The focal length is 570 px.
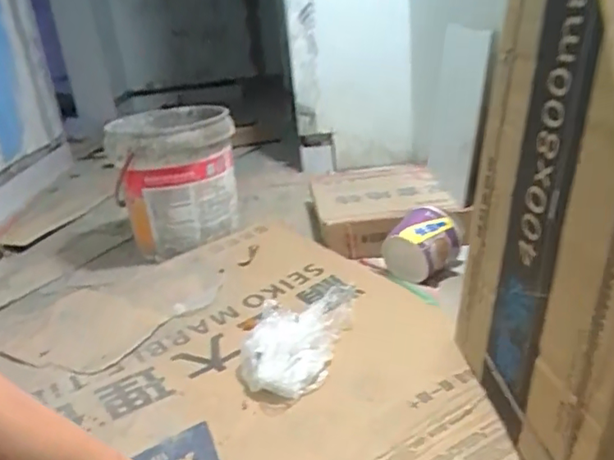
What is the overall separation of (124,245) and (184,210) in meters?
0.34

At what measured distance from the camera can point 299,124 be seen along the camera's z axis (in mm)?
1894

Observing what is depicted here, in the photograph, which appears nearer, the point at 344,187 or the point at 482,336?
the point at 482,336

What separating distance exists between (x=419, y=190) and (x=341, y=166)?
1.945 feet

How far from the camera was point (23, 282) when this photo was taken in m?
1.43

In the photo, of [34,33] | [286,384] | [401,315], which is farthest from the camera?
[34,33]

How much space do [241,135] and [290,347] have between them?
6.286 feet

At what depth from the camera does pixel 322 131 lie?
6.495 ft

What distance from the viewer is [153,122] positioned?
59.64 inches

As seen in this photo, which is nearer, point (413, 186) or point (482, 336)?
point (482, 336)

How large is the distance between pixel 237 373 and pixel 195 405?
0.09 meters

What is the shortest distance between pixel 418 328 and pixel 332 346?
0.16 metres

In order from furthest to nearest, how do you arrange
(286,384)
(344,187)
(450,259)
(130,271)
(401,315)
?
(344,187), (130,271), (450,259), (401,315), (286,384)

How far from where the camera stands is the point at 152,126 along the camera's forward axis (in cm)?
150.8

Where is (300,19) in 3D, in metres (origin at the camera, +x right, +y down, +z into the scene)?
(-0.018, -0.610, 1.640)

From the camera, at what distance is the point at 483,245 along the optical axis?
0.86 metres

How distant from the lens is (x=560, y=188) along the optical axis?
0.65m

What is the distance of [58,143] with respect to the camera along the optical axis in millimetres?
2428

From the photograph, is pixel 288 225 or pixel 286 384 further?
pixel 288 225

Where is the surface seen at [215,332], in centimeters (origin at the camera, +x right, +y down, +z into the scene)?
(-17.5, 19.5, 108.0)

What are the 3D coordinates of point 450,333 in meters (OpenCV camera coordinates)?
(0.254, 0.184, 1.004)

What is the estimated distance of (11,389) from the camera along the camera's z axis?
35.1 cm

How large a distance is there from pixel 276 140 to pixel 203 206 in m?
1.05
